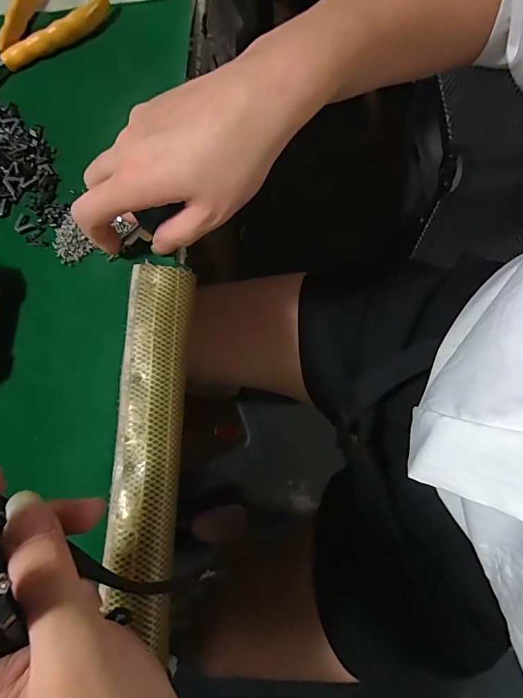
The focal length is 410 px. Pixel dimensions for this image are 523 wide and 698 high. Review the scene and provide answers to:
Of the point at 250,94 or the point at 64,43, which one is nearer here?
the point at 250,94

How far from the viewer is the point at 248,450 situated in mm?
968

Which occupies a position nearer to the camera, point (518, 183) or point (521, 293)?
point (521, 293)

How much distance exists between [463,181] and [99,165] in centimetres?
72.9

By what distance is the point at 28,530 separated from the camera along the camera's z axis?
0.15 meters

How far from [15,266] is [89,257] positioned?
54 millimetres

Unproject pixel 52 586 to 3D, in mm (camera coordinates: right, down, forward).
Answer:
(-71, 80, 141)

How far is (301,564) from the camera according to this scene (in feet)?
2.89

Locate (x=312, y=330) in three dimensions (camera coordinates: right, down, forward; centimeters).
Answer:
(5.1, -1.9, 42.1)

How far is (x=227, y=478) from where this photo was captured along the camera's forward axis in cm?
95.2

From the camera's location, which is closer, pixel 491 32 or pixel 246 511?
pixel 491 32

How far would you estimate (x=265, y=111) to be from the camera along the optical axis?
197 mm

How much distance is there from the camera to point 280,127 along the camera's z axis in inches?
7.96

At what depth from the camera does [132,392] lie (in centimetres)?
25.6

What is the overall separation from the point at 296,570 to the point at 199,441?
326 mm

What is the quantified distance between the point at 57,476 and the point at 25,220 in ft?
0.59

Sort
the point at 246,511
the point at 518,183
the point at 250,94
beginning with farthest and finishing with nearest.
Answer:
the point at 246,511 > the point at 518,183 > the point at 250,94

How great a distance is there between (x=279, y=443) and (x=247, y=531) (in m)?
0.20

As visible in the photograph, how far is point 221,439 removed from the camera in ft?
3.11

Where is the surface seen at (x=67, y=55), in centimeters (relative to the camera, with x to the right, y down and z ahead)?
(-16.1, -24.4, 32.9)

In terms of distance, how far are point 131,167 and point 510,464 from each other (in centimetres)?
24.3

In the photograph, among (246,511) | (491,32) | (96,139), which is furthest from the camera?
(246,511)

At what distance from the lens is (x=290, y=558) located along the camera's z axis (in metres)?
0.89
